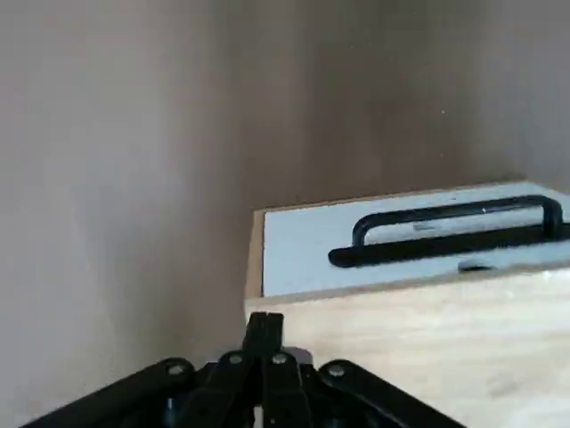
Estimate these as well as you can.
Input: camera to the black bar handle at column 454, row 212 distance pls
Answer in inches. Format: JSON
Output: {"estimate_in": 10.8}
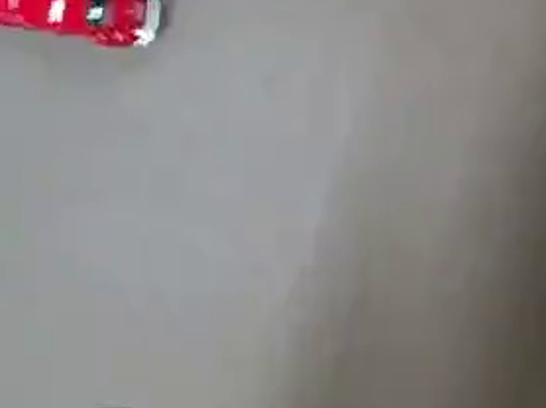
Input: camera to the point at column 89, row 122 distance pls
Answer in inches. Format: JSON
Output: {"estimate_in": 19.0}
